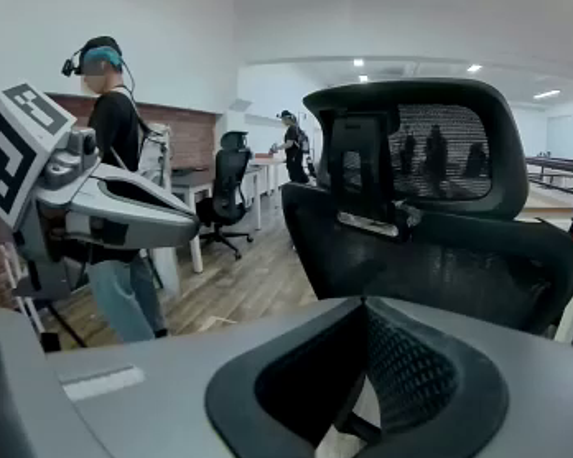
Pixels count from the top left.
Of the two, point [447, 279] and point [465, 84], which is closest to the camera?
point [465, 84]
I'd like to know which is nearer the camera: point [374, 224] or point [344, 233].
point [374, 224]
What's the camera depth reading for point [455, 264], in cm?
about 26.1 cm
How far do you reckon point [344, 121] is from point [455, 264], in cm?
about 22.2 cm
